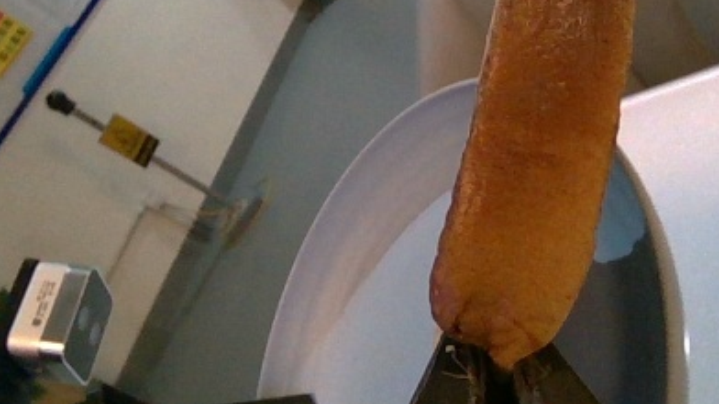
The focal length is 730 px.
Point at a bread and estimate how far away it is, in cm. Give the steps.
Position in the image: (516, 245)
Edges: (475, 106), (613, 138)
Size in pixels = √((613 − 475)² + (138 − 106)²) = 142 px
Physical size ≈ 1.8 cm
Distance from the camera = focal length × physical size / size in pixels = 730 × 1.8 / 142 = 9.3 cm
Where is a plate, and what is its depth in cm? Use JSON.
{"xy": [353, 336], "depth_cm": 28.7}
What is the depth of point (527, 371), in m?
0.087
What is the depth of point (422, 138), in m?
0.269
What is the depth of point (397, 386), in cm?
26.4
